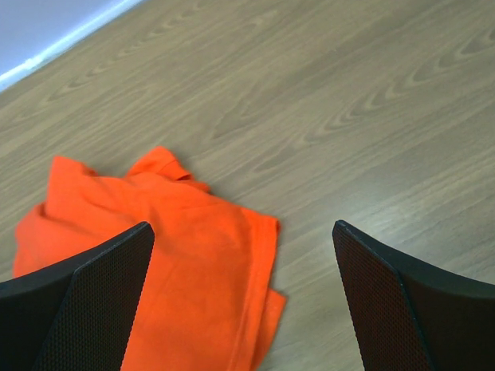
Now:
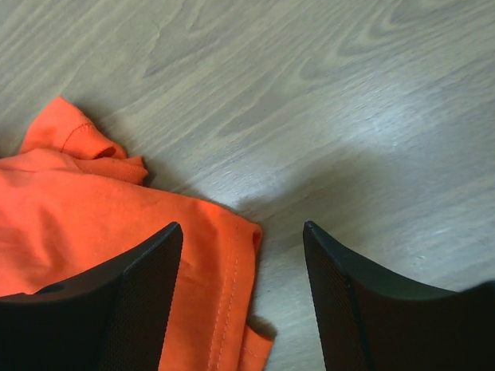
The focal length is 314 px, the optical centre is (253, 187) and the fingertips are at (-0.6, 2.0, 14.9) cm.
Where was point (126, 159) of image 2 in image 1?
[197, 182]
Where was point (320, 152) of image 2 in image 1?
[316, 179]
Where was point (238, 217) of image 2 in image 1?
[265, 217]
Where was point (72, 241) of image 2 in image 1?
[164, 222]
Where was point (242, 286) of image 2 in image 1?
[267, 259]
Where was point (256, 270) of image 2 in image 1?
[275, 253]
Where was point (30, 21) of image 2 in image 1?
[142, 108]
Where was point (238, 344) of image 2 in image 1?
[263, 298]
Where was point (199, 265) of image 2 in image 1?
[241, 244]
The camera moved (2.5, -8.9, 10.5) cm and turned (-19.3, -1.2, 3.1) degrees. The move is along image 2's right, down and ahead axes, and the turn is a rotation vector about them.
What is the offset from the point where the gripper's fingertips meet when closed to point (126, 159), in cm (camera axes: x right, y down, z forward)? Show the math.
Match in image 1: (197, 182)
Lens distortion: small
Without the rotation = (197, 182) rotated by (19.3, 1.2, -3.1) degrees = (197, 75)
Parallax in y = 75 - 159 = -84 px
Pixels from centre = 75 - 187 = -112 px
Depth = (focal length · move down - pixels from centre · move ahead) / parallax = (314 · (-8.9) - (-112) · 10.5) / (-84) = (-2794.6 - (-1176)) / (-84) = -1618.6 / (-84) = 19.3 cm
Right of the camera = (x - centre x) · depth / focal length = (126 - 253) · 19.3 / 314 = -7.8 cm
Down from the camera = (y - centre y) · depth / focal length = (159 - 187) · 19.3 / 314 = -1.7 cm
From the fingertips = (right, down, depth) - fingertips = (-7.8, -1.7, 19.3) - (-0.6, 2.0, 14.9) = (-7.2, -3.7, 4.4) cm
Between the fingers? no
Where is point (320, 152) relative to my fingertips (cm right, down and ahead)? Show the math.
Match in image 1: (316, 179)
Lens distortion: small
Without the rotation = (316, 179) rotated by (19.3, 1.2, -3.1) degrees = (324, 64)
Parallax in y = 64 - 152 = -88 px
Pixels from centre = 64 - 187 = -123 px
Depth = (focal length · move down - pixels from centre · move ahead) / parallax = (314 · (-8.9) - (-123) · 10.5) / (-88) = (-2794.6 - (-1291.5)) / (-88) = -1503.1 / (-88) = 17.1 cm
Right of the camera = (x - centre x) · depth / focal length = (320 - 253) · 17.1 / 314 = 3.6 cm
Down from the camera = (y - centre y) · depth / focal length = (152 - 187) · 17.1 / 314 = -1.9 cm
From the fingertips = (right, down, depth) - fingertips = (3.6, -1.9, 17.1) - (-0.6, 2.0, 14.9) = (4.2, -3.9, 2.2) cm
Between the fingers? no
